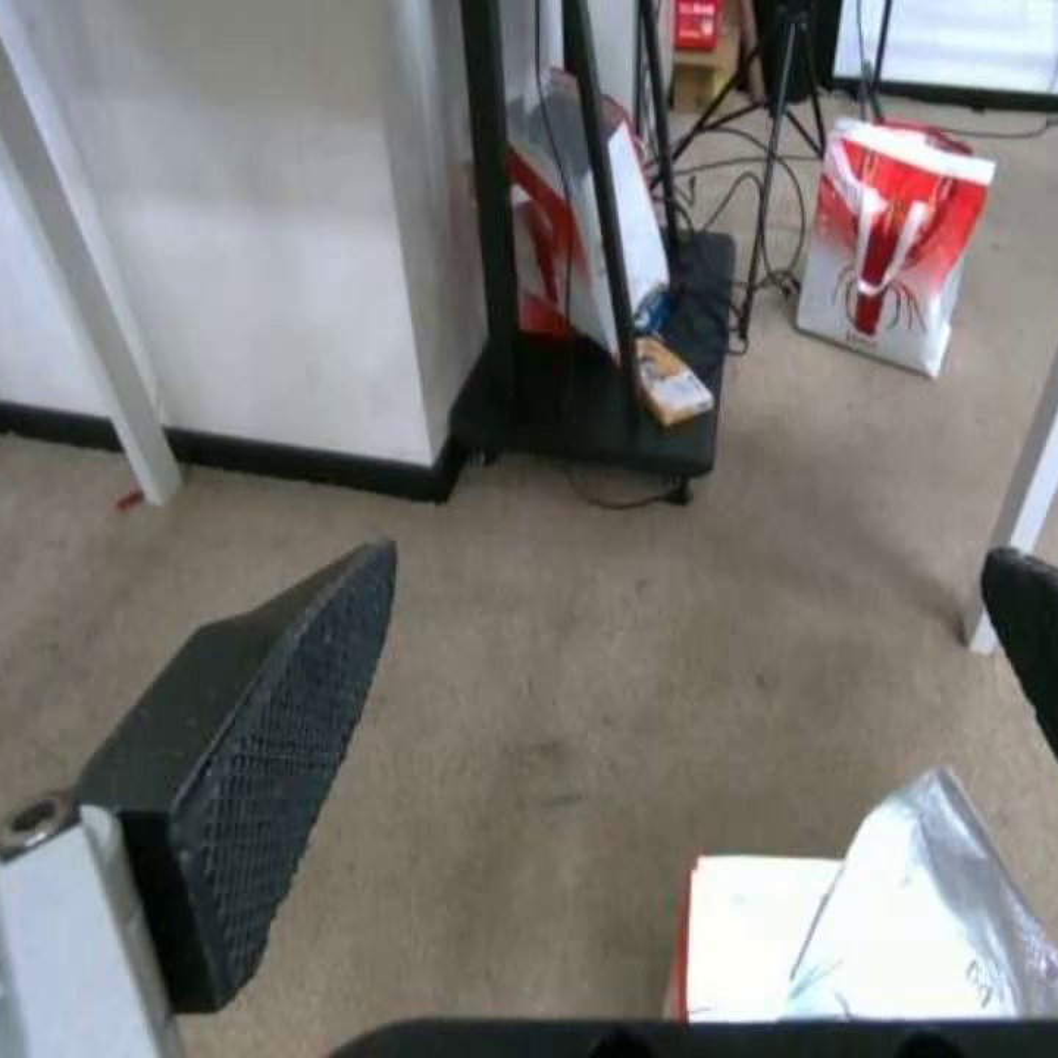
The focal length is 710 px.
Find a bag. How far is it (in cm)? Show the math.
Location: (900, 185)
Edges: (815, 222), (961, 261)
Apparent span = √((961 - 815)² + (261 - 222)²) = 151 px
Physical span ≈ 26.7 cm
Distance = focal length × physical span / apparent span = 710 × 26.7 / 151 = 125.5 cm
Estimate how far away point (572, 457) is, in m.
1.102
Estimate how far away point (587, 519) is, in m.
1.092
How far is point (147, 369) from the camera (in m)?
1.070
